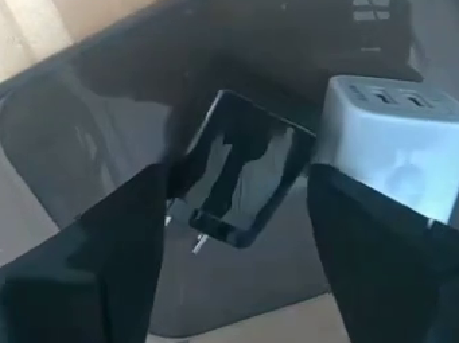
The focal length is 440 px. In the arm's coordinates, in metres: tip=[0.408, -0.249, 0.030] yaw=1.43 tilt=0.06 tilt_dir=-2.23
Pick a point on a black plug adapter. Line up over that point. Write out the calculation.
Black plug adapter: at (238, 183)
Spot straight below the gripper: (229, 182)
Gap right in the picture ~ 0.003 m
Gap up in the picture ~ -0.001 m
Picture right, in the arm's axes = (cos(yaw), sin(yaw)) = (cos(1.43), sin(1.43)) = (0.140, 0.990)
Picture up, in the arm's axes = (-sin(yaw), cos(yaw)) = (-0.990, 0.140)
Move = gap right * picture right + gap up * picture up = 0.003 * (0.140, 0.990) + (-0.001) * (-0.990, 0.140) = (0.001, 0.003) m
Goal = tip + move = (0.408, -0.249) + (0.001, 0.003) = (0.409, -0.246) m
Distance to move = sqrt(0.001**2 + 0.003**2) = 0.003 m
Lined up before the move (within 0.02 m)? 0.003 < 0.02, so yes
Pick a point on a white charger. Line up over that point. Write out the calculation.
White charger: at (401, 144)
Spot straight below the gripper: (229, 182)
Gap right in the picture ~ 0.039 m
Gap up in the picture ~ 0.015 m
Picture right, in the arm's axes = (cos(yaw), sin(yaw)) = (cos(1.43), sin(1.43)) = (0.140, 0.990)
Picture up, in the arm's axes = (-sin(yaw), cos(yaw)) = (-0.990, 0.140)
Move = gap right * picture right + gap up * picture up = 0.039 * (0.140, 0.990) + 0.015 * (-0.990, 0.140) = (-0.009, 0.041) m
Goal = tip + move = (0.408, -0.249) + (-0.009, 0.041) = (0.399, -0.208) m
Distance to move = sqrt((-0.009)**2 + 0.041**2) = 0.042 m
Lined up before the move (within 0.02 m)? 0.042 >= 0.02, so no
